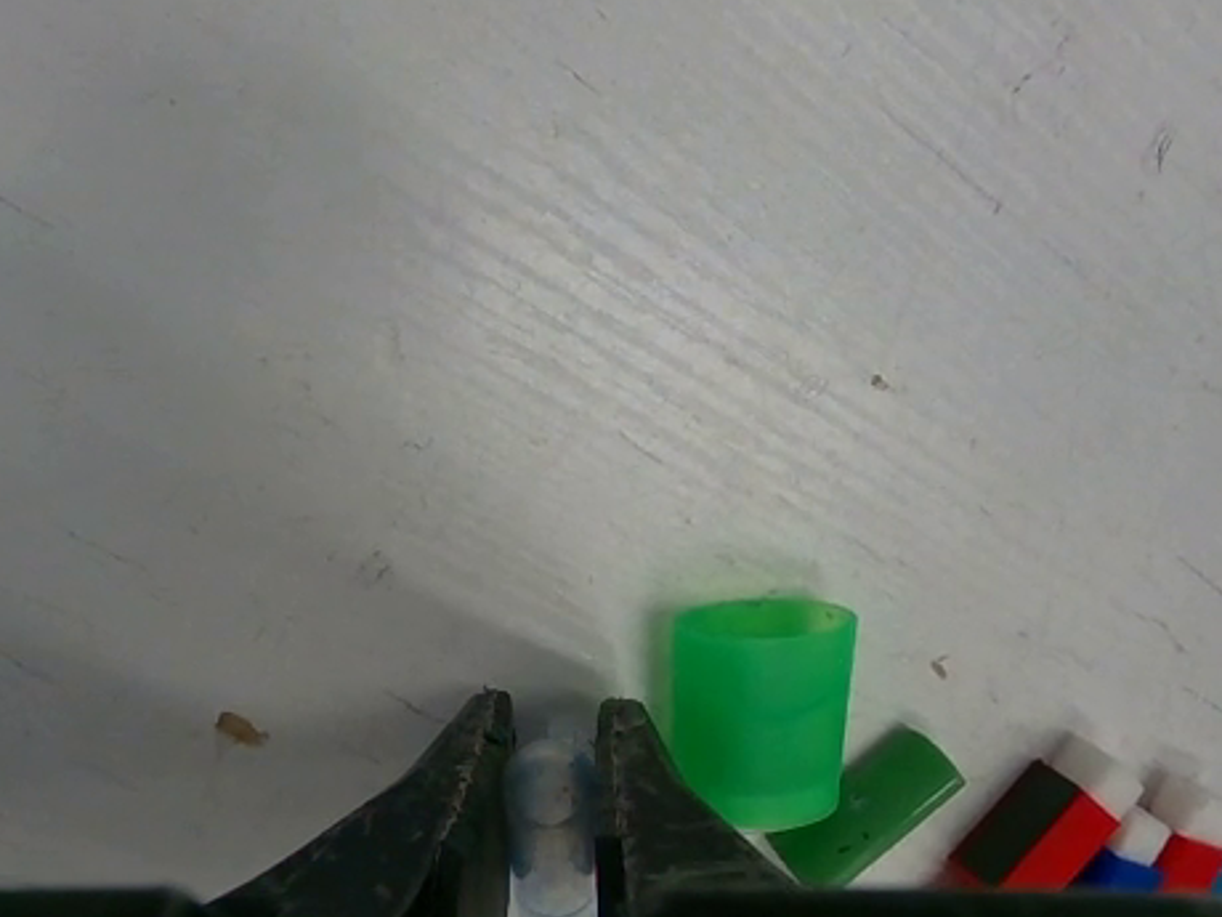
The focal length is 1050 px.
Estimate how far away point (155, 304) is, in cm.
12.5
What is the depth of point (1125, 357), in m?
0.157
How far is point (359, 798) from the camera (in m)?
0.150
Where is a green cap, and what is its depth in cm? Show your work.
Pixel: (761, 668)
Edge pixels: (760, 827), (765, 599)
Span in the image = √((765 − 760)² + (827 − 599)²) = 228 px
True span ≈ 3.3 cm
Distance from the camera = focal length × true span / span in the image = 1050 × 3.3 / 228 = 15.2 cm
